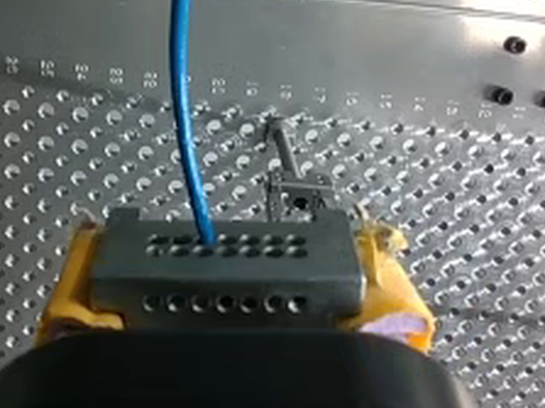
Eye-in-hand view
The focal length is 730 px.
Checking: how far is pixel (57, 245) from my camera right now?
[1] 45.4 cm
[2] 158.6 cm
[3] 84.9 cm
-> [1]
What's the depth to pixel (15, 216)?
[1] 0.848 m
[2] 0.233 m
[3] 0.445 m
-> [3]
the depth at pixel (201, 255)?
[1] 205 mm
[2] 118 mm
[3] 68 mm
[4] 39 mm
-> [2]
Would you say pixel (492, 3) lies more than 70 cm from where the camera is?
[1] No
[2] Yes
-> [1]
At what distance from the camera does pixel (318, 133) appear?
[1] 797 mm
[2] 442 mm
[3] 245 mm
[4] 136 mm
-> [2]
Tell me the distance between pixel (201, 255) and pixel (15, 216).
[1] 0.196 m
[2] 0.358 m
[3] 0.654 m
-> [2]
